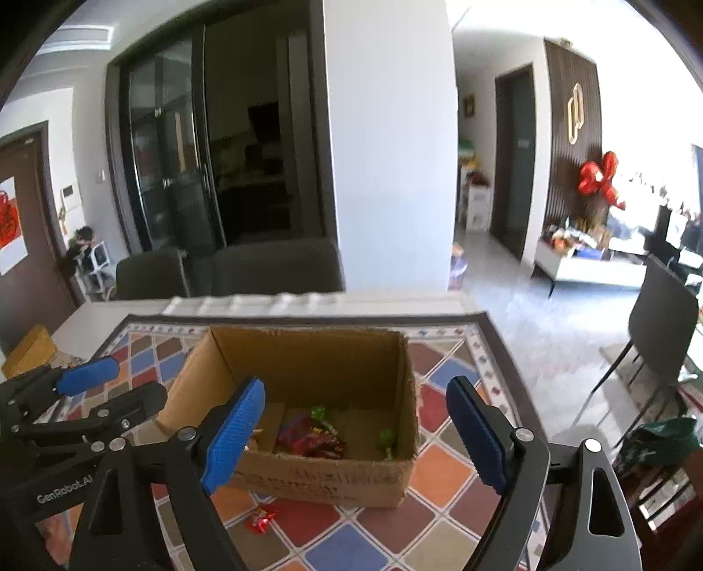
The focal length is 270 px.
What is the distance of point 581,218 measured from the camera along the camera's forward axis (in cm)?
173.2

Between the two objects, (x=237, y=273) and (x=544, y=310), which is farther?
(x=544, y=310)

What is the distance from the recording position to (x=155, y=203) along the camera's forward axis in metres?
1.38

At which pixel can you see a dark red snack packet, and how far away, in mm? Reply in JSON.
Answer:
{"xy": [310, 437], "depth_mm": 293}

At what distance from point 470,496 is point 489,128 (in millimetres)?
3676

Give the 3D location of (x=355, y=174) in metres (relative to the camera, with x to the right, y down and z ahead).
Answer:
(-0.001, -0.606, 1.176)

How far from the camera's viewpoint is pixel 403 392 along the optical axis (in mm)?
275

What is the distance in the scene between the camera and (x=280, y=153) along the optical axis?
289.5cm

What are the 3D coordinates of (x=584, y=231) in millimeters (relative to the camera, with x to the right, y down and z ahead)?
(2028, -636, 1703)

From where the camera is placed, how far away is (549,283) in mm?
2049

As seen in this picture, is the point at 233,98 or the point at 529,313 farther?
the point at 233,98

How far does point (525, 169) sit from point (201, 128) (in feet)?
9.67

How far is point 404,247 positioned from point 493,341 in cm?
97.6

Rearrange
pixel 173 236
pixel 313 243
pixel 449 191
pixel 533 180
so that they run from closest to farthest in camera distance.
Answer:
pixel 313 243
pixel 449 191
pixel 173 236
pixel 533 180

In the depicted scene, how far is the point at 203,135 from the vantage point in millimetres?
1134

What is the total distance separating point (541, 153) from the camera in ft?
5.52

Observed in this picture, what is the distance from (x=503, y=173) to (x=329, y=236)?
2641 millimetres

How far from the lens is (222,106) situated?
247.2cm
